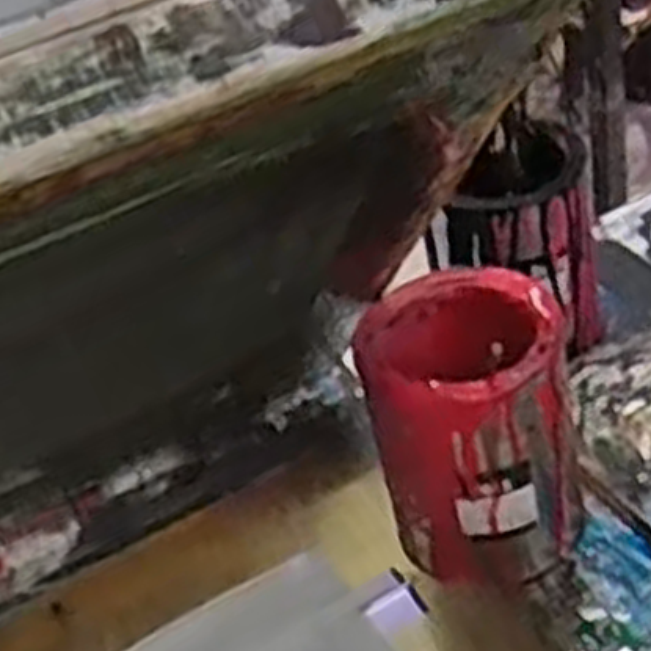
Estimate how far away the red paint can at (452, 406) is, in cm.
68.3
